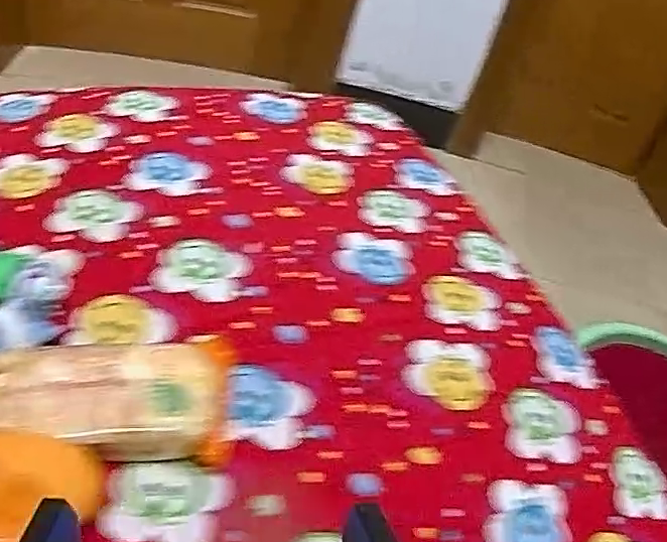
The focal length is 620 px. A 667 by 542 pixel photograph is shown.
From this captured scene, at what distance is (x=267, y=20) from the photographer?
5.334 ft

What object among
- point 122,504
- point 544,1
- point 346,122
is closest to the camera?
point 122,504

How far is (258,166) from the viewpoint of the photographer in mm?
339

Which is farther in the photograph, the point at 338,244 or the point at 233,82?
the point at 233,82

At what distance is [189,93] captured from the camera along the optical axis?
1.252 feet

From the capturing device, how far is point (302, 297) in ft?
0.881

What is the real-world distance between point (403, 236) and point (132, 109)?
0.572ft

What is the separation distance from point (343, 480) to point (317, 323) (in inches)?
2.92

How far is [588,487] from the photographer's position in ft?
0.772

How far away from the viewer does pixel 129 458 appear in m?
0.180

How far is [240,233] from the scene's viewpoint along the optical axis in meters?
0.289

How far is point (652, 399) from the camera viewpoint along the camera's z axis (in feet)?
1.367

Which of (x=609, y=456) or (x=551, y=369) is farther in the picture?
(x=551, y=369)

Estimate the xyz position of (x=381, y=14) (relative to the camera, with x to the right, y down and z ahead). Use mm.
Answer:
(138, -637, 1452)

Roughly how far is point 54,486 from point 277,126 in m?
0.279

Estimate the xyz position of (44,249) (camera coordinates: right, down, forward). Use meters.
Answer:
(-0.122, -0.012, 0.244)

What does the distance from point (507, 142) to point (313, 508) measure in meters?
1.890

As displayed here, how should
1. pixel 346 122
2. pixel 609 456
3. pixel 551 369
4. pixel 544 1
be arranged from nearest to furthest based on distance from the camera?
pixel 609 456 → pixel 551 369 → pixel 346 122 → pixel 544 1

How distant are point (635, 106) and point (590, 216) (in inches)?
20.68

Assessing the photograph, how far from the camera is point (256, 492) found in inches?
7.54

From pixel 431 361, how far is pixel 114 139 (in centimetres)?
20.4

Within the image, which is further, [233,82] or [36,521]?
[233,82]

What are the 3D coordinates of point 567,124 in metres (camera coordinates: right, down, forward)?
(0.801, -0.505, 1.958)
